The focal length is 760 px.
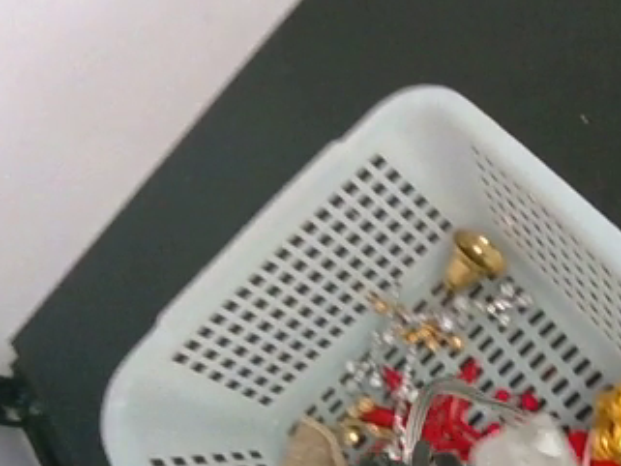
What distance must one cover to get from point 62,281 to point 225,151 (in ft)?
0.589

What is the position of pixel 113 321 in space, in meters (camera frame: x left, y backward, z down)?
(0.150, -0.609, 0.068)

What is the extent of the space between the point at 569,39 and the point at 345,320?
0.230 metres

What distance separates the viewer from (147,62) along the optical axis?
0.586m

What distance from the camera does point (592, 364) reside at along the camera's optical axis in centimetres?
39.0

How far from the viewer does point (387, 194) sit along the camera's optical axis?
1.381 feet

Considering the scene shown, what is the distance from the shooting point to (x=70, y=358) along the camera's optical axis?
0.621m

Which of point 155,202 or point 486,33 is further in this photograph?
point 155,202

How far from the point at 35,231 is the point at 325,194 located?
12.00 inches

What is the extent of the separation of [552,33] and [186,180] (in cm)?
30.3

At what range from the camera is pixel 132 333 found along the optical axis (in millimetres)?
594

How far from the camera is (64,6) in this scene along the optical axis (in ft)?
1.728

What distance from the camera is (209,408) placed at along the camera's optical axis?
1.499 ft

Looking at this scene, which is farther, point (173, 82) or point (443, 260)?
point (173, 82)

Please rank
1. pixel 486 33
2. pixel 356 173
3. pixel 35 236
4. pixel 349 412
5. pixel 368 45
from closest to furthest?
pixel 356 173
pixel 349 412
pixel 486 33
pixel 368 45
pixel 35 236

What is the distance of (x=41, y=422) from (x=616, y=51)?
1.674 feet

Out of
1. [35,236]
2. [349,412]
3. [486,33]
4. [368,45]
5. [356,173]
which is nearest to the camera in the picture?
[356,173]

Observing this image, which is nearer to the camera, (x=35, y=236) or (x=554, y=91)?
(x=554, y=91)

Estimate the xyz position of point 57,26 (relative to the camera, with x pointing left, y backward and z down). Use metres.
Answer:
(0.168, -0.533, -0.139)

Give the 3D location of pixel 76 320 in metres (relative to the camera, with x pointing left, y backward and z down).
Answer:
(0.184, -0.632, 0.069)

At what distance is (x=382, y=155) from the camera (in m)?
0.406

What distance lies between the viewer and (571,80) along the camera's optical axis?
462 mm

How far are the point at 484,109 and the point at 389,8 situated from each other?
127mm
